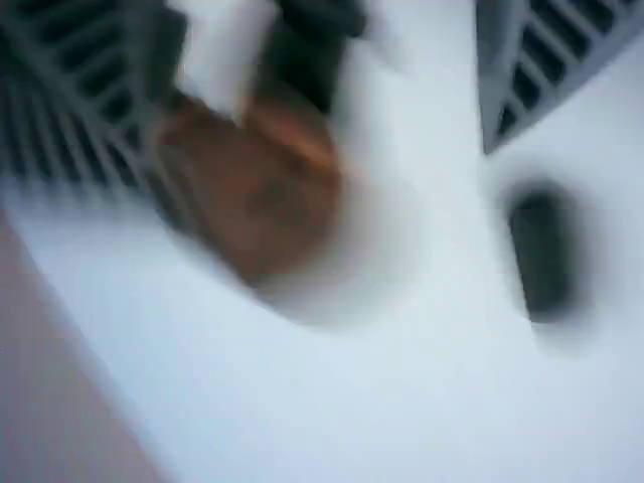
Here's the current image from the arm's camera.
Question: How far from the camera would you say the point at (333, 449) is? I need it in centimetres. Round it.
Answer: 20 centimeters

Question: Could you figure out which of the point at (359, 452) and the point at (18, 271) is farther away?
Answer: the point at (359, 452)

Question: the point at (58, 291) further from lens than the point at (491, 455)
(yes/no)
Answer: no

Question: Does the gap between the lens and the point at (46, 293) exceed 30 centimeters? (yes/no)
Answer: no

